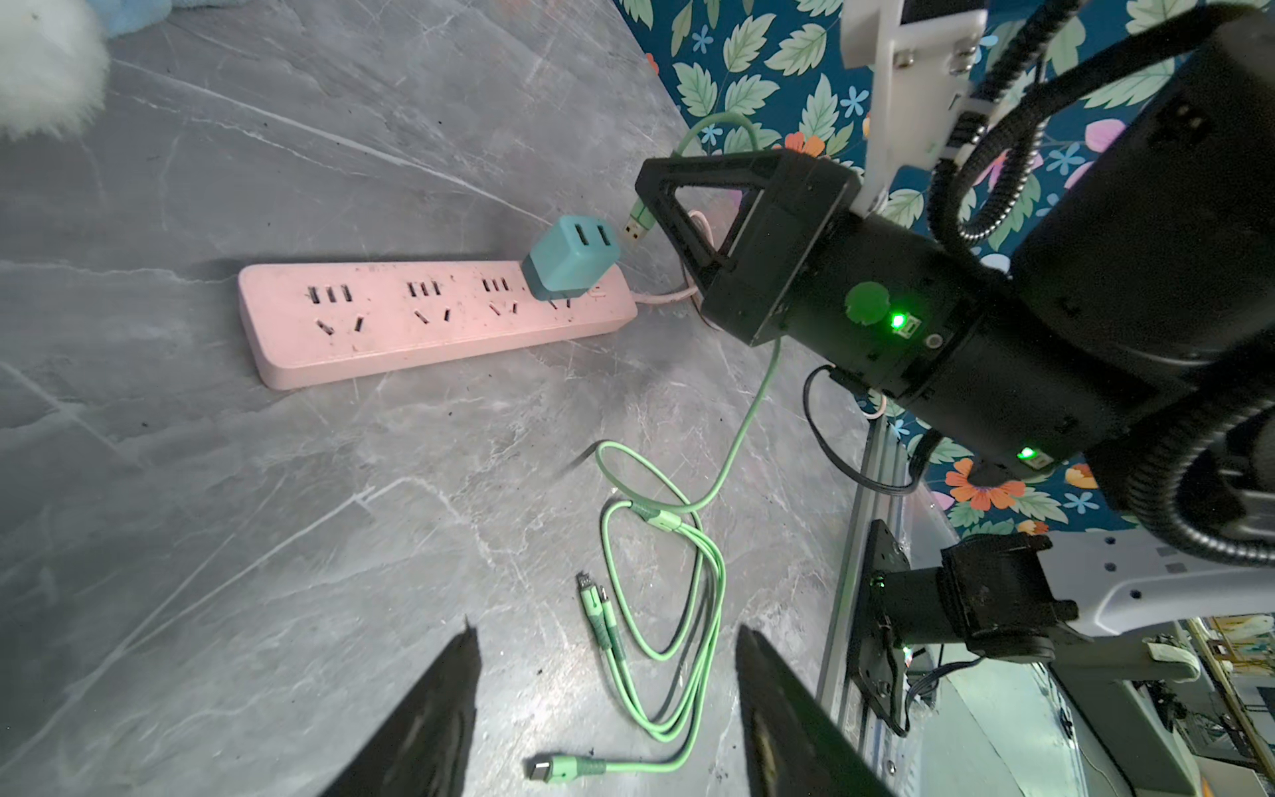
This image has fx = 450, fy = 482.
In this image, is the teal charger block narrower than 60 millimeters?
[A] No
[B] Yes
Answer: B
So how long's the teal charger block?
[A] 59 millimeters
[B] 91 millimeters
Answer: A
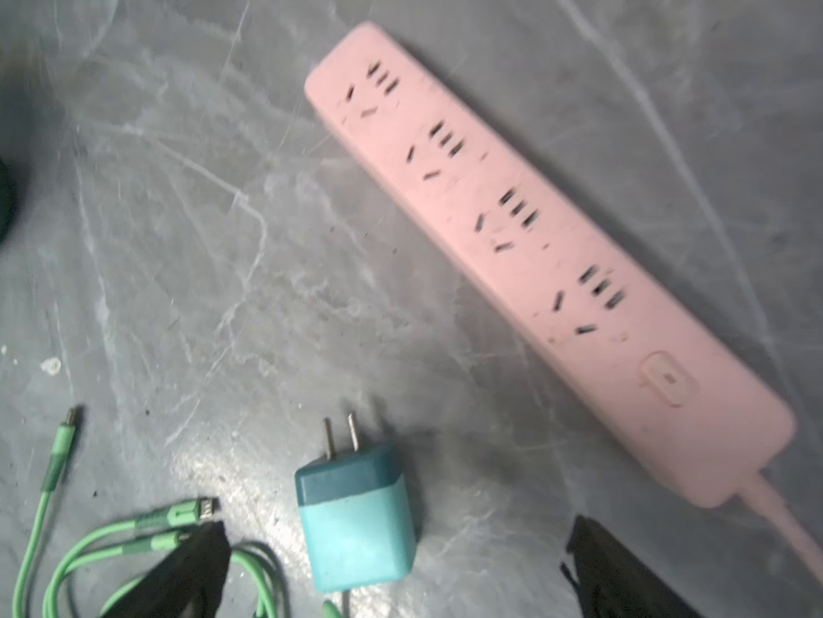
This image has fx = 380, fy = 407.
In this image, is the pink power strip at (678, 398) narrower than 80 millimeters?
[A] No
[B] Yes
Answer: B
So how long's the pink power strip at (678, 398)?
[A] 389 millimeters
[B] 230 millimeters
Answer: B
